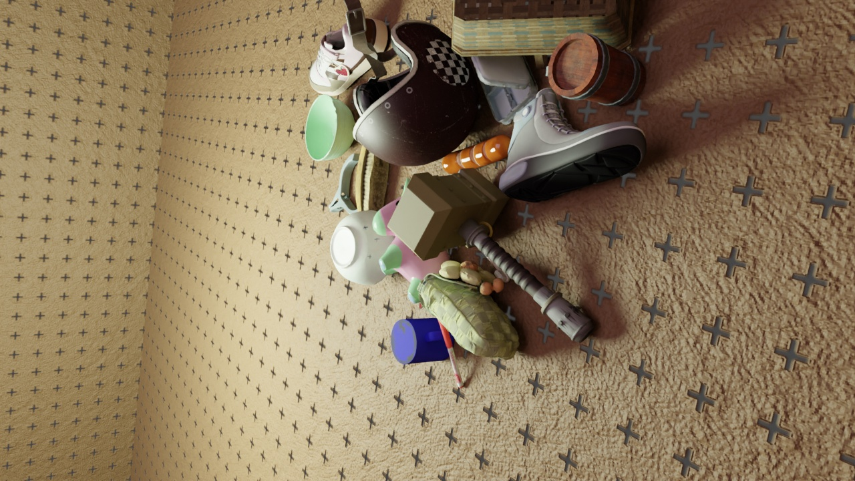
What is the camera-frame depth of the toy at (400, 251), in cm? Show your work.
Opposite edges: (379, 209), (436, 273)
Real size across the view ≈ 15.3 cm
Size in pixels = √((436 − 379)² + (273 − 209)²) = 86 px
Focal length ≈ 610 px
Distance from the camera = focal length × real size / size in pixels = 610 × 15.3 / 86 = 108.5 cm
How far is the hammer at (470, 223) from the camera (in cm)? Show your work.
Opposite edges: (390, 219), (594, 328)
Real size across the view ≈ 34.5 cm
Size in pixels = √((594 − 390)² + (328 − 219)²) = 231 px
Distance from the camera = focal length × real size / size in pixels = 610 × 34.5 / 231 = 91.1 cm
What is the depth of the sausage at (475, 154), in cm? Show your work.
Opposite edges: (442, 166), (509, 141)
Real size across the view ≈ 12.2 cm
Size in pixels = √((509 − 442)² + (166 − 141)²) = 72 px
Distance from the camera = focal length × real size / size in pixels = 610 × 12.2 / 72 = 103.4 cm
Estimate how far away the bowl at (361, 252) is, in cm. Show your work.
Opposite edges: (362, 211), (362, 285)
Real size across the view ≈ 14.8 cm
Size in pixels = 285 − 211 = 74 px
Distance from the camera = focal length × real size / size in pixels = 610 × 14.8 / 74 = 122.0 cm
